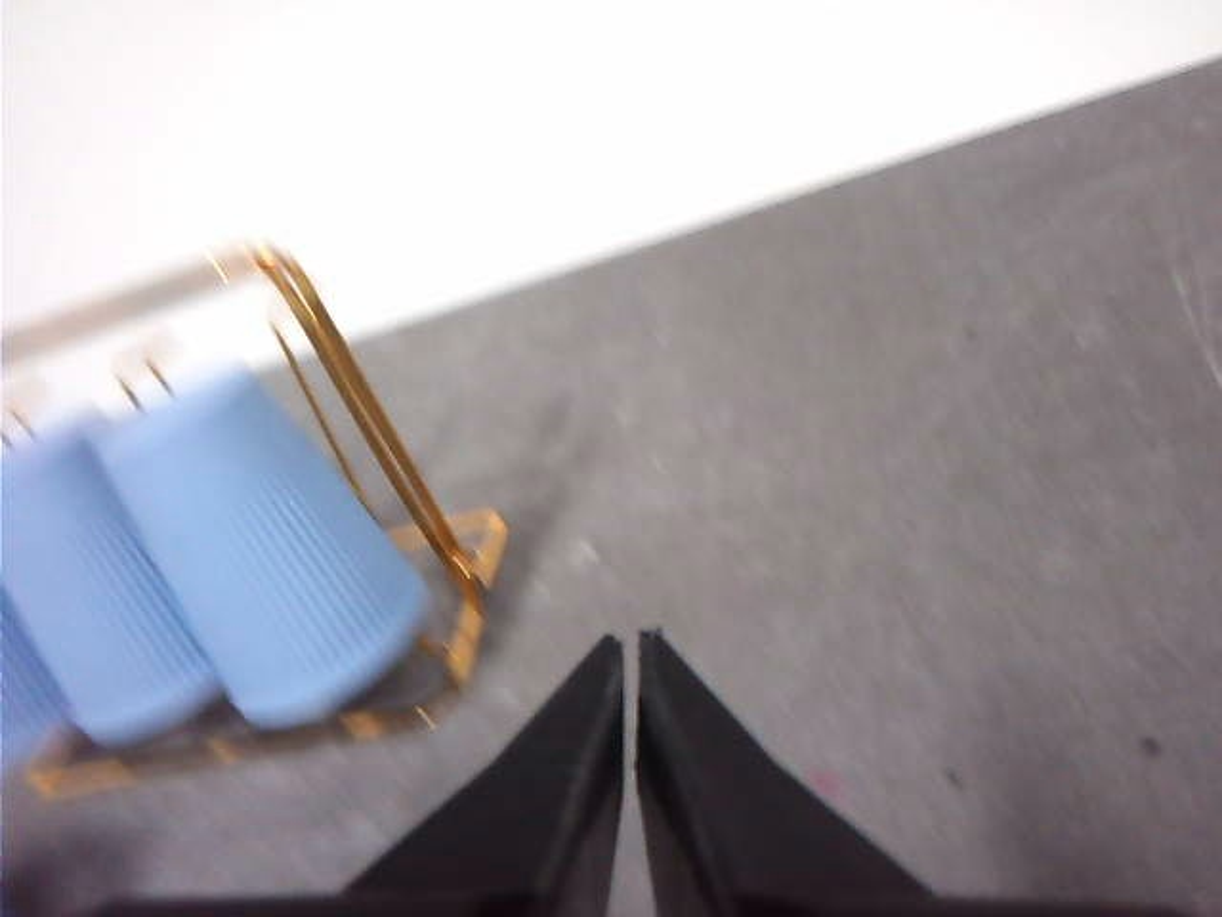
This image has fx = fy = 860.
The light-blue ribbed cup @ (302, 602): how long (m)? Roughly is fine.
0.12 metres
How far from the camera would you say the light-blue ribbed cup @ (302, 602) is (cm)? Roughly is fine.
30 centimetres
